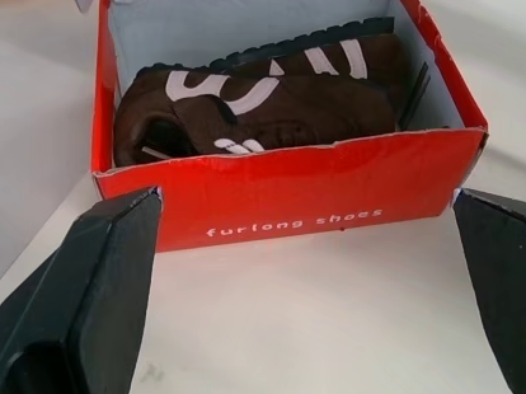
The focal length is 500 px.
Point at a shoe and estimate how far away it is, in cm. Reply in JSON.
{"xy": [175, 112], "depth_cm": 28.2}
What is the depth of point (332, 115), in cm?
28.5
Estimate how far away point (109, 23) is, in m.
0.325
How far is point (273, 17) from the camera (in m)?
0.342
